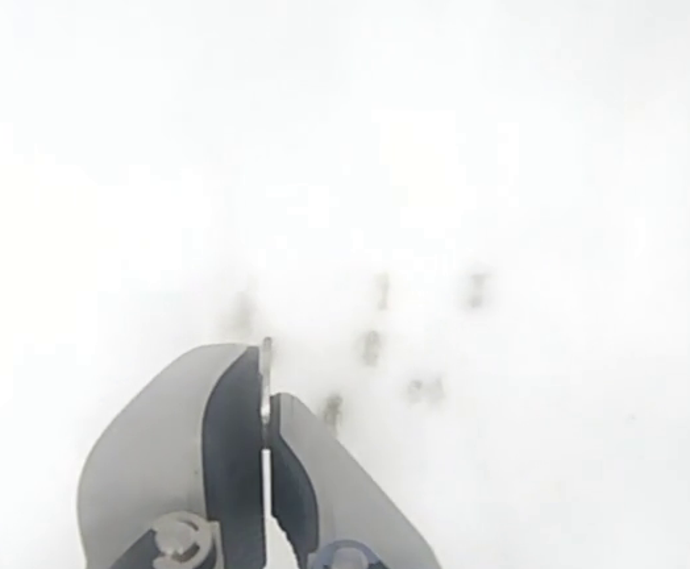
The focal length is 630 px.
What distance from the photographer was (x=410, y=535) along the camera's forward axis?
0.096 m

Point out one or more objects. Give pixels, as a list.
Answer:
- key (270, 357)

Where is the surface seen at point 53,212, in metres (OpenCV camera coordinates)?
(-0.074, -0.019, 0.158)

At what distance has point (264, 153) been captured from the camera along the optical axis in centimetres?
16.1

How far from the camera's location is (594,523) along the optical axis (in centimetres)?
17.9

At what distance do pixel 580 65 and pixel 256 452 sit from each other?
0.119 meters

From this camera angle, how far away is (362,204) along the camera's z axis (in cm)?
16.4

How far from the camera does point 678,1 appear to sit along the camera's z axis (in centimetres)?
16.4

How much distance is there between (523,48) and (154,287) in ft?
0.348

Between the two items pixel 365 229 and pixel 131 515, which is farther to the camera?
pixel 365 229

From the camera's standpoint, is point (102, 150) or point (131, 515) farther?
point (102, 150)

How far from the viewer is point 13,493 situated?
166 mm

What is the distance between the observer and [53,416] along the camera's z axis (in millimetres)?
164

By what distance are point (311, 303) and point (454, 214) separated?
0.138 ft

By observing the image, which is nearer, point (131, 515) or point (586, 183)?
point (131, 515)

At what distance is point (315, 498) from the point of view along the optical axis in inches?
3.99

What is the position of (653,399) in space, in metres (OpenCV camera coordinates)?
(0.084, 0.031, 0.176)

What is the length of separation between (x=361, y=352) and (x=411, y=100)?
2.46 inches
